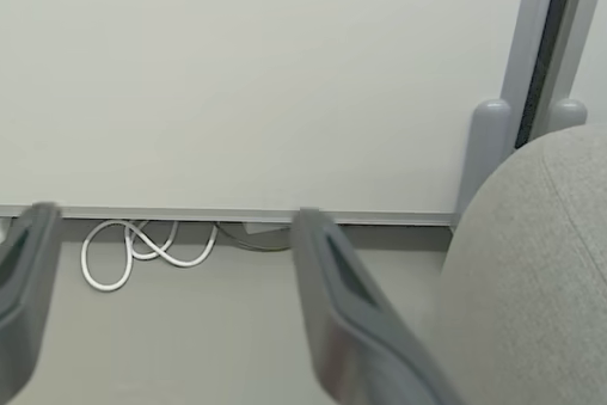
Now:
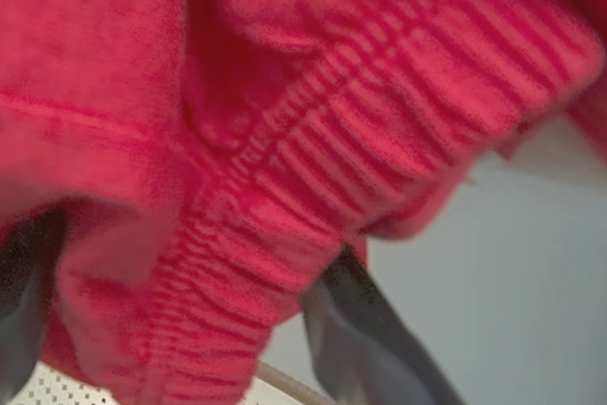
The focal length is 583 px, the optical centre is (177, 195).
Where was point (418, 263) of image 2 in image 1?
[241, 363]
